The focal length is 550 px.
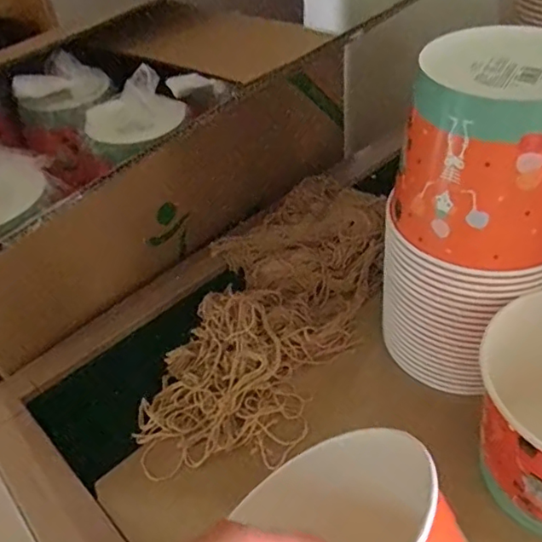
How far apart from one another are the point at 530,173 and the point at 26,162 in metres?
0.504

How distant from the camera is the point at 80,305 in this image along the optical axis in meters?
0.666

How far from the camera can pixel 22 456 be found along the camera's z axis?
542 millimetres

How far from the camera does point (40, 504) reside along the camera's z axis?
1.745ft

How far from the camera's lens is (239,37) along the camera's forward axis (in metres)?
1.019

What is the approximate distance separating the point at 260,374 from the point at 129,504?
16.3 cm

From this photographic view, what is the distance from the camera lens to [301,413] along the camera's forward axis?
0.529m

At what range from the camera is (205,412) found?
0.531 meters

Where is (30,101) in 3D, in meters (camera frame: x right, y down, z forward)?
(-0.319, -0.225, 0.758)

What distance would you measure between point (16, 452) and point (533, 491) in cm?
46.4

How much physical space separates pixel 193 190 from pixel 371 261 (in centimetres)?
24.9

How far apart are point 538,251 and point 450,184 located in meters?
0.087

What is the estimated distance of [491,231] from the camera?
402 mm

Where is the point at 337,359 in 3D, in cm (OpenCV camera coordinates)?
(6.9, 9.1, 56.4)

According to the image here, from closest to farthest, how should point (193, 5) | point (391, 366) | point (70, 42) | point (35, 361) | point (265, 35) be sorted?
1. point (391, 366)
2. point (35, 361)
3. point (70, 42)
4. point (193, 5)
5. point (265, 35)

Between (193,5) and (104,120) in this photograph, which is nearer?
(104,120)

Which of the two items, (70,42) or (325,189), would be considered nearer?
(325,189)

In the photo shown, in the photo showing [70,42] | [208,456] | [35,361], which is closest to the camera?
[208,456]

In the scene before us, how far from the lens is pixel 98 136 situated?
0.709 metres

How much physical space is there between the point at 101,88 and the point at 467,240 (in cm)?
60.2

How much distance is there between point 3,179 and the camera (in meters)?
0.612

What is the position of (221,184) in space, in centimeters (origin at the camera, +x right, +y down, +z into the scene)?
(-6.4, -11.4, 74.0)

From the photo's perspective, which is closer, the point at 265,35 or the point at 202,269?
the point at 202,269
